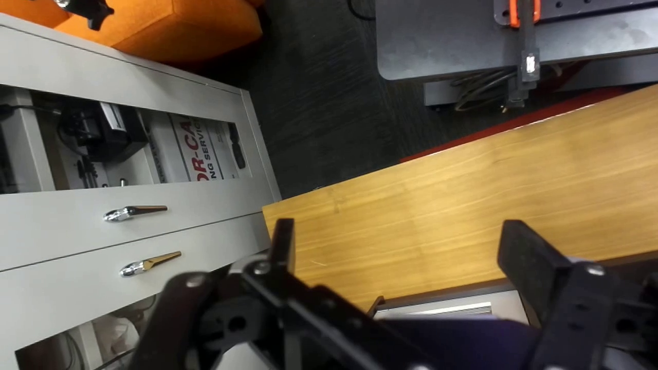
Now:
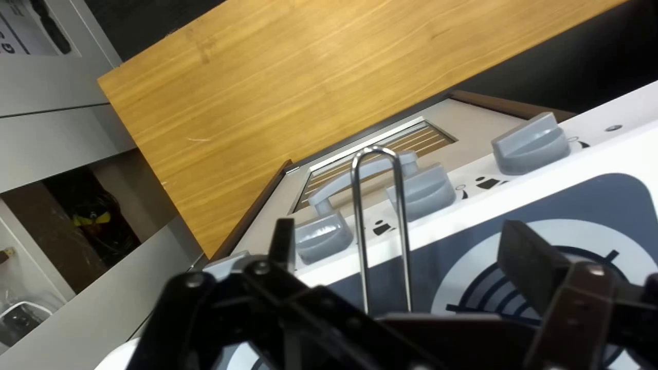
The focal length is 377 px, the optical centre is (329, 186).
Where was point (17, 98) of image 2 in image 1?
[212, 211]
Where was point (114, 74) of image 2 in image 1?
[274, 206]
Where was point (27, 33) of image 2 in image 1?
[222, 154]
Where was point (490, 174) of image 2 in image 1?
out of view
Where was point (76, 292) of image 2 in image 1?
hidden
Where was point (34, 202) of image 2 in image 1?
hidden
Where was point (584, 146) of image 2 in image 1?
out of view
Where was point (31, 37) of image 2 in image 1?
[224, 157]
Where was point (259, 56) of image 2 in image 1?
[375, 217]
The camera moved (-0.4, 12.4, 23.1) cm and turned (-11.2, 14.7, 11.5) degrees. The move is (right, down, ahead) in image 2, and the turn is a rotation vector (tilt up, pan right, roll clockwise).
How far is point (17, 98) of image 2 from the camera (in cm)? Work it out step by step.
Match in image 1: (212, 211)
Lens distortion: small
With the camera's turn undone = (212, 211) rotated by (11.2, -14.7, -11.5) degrees = (95, 172)
Shift in x = 95 − 17 = 78 px
Pixels from centre = 95 − 329 = -234 px
Depth = (focal length × move right − pixels from centre × move ahead) ÷ shift = (377 × (-0.4) − (-234) × 23.1) ÷ 78 = (-150.8 − (-5405.4)) ÷ 78 = 5254.6 ÷ 78 = 67.4 cm
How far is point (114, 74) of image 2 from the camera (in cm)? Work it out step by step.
Match in image 1: (274, 206)
Lens distortion: small
With the camera's turn undone = (274, 206) rotated by (11.2, -14.7, -11.5) degrees = (167, 153)
Shift in y = 153 − 74 = 79 px
Pixels from centre = 153 − 186 = -33 px
Depth = (focal length × move down − pixels from centre × move ahead) ÷ shift = (377 × 12.4 − (-33) × 23.1) ÷ 79 = (4674.8 − (-762.3)) ÷ 79 = 5437.1 ÷ 79 = 68.8 cm
